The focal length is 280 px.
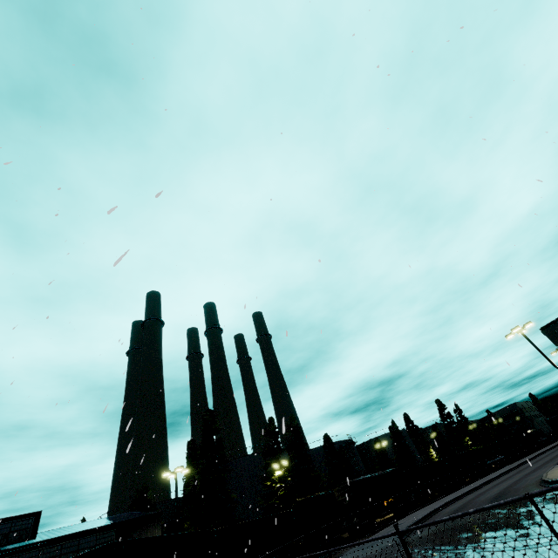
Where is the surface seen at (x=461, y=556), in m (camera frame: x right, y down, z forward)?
(6.82, 10.37, 10.42)

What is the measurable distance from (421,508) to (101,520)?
39.2m

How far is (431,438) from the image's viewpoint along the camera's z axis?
7988cm

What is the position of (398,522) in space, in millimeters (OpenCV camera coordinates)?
(13132, 26694, 30562)

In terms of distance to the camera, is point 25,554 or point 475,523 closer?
point 475,523

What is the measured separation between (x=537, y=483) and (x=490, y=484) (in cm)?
1797

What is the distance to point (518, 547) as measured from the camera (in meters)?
8.93

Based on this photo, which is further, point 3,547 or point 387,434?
point 387,434

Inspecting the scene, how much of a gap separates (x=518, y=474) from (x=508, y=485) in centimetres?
982

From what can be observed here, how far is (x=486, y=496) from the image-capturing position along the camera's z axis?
26.5m

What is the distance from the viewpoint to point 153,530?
87.3ft

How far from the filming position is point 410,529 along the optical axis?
368 cm

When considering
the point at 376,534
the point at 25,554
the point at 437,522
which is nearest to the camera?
the point at 437,522

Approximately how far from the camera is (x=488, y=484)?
36969mm

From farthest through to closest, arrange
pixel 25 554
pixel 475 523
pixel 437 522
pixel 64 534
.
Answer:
pixel 64 534 > pixel 25 554 > pixel 475 523 > pixel 437 522

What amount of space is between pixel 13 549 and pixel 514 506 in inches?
1414

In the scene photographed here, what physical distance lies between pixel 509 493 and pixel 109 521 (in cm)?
3633

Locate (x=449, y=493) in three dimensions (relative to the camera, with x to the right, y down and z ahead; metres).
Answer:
(26.21, 33.05, 42.91)

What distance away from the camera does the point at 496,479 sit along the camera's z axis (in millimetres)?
38812

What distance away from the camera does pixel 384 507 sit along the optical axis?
111ft

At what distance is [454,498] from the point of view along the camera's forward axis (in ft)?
106

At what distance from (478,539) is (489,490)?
2329 centimetres
